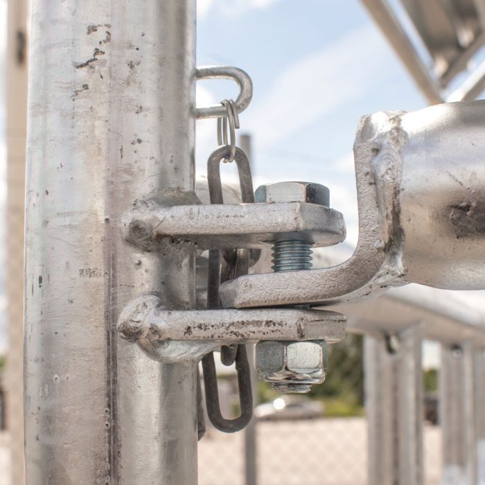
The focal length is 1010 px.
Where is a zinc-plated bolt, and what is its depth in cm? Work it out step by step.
Position in the image: (292, 262)
Endpoints: (289, 391), (294, 181)
Apparent size = sqrt((294 - 289)^2 + (391 - 181)^2) = 210 px
Real size ≈ 7.7 cm
Depth = focal length * real size / apparent size = 1010 * 7.7 / 210 = 37.0 cm
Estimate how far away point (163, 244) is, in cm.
35.9
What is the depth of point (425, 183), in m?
0.330
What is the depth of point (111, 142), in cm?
35.3
